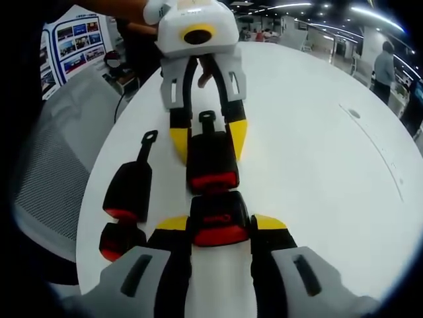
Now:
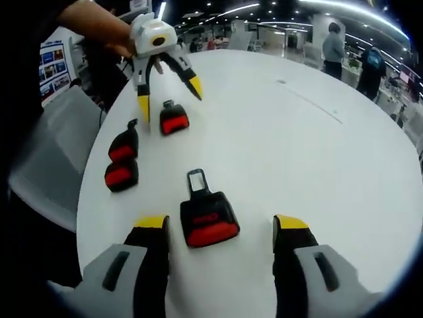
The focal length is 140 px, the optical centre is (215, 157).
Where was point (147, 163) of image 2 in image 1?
hidden
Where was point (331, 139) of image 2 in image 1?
out of view
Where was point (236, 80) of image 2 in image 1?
[302, 94]
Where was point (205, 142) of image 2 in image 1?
hidden
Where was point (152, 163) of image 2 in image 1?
hidden
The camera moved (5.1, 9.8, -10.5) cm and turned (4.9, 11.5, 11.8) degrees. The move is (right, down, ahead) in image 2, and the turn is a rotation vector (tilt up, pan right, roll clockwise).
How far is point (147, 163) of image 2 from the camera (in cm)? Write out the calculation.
Match in image 1: hidden, so can't triangulate
Estimated depth ~ 20.2 cm
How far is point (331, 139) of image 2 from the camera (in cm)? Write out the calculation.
Match in image 1: out of view, so can't triangulate
Estimated depth ~ 19.4 cm
